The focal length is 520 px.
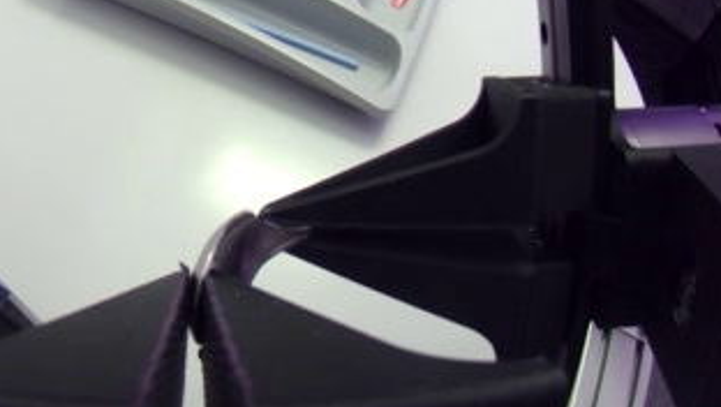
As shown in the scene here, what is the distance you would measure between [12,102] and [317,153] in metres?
0.254

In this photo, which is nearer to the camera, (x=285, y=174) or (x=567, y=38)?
(x=567, y=38)

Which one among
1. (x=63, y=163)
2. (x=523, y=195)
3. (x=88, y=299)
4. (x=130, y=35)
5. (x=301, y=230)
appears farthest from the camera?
(x=130, y=35)

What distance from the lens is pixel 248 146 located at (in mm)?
393

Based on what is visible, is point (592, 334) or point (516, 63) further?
point (516, 63)

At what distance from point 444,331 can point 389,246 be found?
253 millimetres

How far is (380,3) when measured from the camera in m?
0.506

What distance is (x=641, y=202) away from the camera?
117 mm

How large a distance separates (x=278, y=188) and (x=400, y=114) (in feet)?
0.436

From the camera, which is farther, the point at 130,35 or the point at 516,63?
the point at 516,63

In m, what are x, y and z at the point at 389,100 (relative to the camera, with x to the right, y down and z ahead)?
(0.024, -0.080, 0.410)

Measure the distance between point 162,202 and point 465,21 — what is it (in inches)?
14.54

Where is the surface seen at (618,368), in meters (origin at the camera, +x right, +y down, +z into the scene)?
(0.205, 0.126, 0.354)

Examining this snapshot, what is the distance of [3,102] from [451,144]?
374mm

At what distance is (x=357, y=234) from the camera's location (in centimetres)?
14.2

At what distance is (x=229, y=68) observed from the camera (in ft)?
1.384

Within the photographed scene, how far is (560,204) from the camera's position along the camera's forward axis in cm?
12.3

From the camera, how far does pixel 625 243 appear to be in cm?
12.2

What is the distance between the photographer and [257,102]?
41.4 centimetres

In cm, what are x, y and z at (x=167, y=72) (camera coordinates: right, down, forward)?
(-15.8, -10.9, 40.3)

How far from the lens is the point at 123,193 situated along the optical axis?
1.137ft

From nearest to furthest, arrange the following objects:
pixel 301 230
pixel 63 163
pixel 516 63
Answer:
pixel 301 230 → pixel 63 163 → pixel 516 63

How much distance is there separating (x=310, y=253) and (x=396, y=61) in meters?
0.336
